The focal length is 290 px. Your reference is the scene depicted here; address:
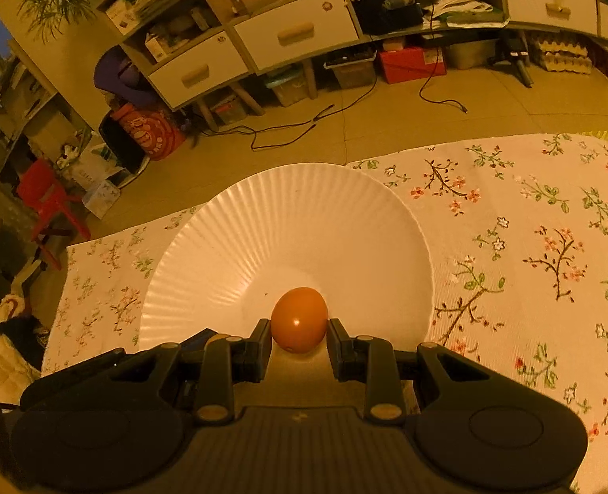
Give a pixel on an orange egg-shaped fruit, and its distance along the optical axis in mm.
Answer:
(299, 320), 143 mm

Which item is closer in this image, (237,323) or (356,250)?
(356,250)

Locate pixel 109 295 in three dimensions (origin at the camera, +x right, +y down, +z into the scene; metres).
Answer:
(-0.238, 0.057, 0.300)

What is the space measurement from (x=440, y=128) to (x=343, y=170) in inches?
26.23

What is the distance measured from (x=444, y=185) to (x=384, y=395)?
0.614 feet

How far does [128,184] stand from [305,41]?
1076 mm

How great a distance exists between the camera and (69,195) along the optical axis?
1.188 metres

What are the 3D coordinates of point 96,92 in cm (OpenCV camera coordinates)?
(-111.0, -85.1, 113.1)

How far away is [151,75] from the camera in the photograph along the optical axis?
0.856 metres

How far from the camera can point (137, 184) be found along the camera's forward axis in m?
1.224

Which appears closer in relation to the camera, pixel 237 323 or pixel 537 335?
pixel 537 335

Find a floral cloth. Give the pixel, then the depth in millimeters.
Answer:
(519, 235), 161 millimeters

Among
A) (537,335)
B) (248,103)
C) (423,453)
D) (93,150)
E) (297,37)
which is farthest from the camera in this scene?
(93,150)

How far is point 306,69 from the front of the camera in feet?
2.936

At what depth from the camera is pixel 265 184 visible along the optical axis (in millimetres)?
227

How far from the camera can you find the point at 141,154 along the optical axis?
1262mm

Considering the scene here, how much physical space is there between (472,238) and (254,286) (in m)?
0.161

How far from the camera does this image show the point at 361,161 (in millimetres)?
259

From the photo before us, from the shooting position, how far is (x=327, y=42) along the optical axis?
780mm
